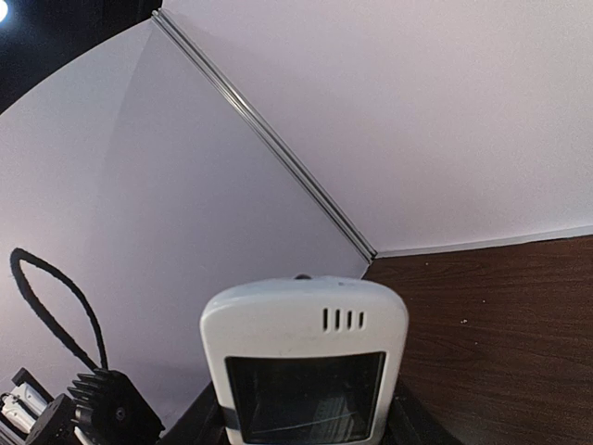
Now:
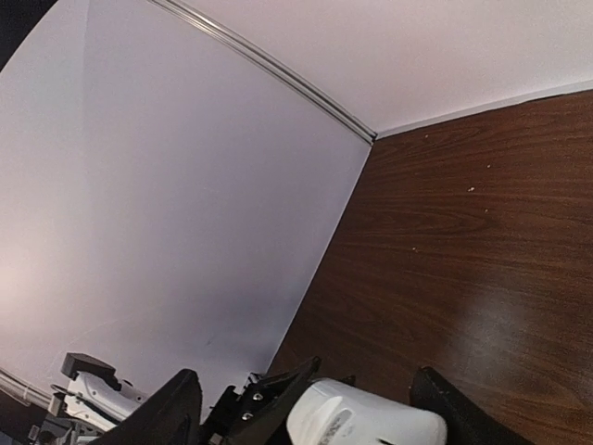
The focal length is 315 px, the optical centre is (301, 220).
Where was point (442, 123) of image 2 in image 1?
[444, 253]
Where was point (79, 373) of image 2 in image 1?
moved
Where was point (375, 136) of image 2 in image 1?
[375, 255]
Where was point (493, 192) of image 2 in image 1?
[485, 326]
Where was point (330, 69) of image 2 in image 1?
[348, 182]
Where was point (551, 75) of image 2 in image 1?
[556, 219]
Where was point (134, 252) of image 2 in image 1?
[116, 308]
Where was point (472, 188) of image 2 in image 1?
[464, 320]
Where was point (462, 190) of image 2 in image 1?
[455, 321]
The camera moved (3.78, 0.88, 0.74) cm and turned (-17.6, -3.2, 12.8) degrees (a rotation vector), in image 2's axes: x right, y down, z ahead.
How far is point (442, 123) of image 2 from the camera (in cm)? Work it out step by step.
In image 1: (444, 253)
Lens distortion: too large to triangulate
Estimated depth ≈ 59.6 cm
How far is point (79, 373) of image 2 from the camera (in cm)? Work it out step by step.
In image 1: it moved, so can't triangulate
Estimated depth ≈ 30.7 cm
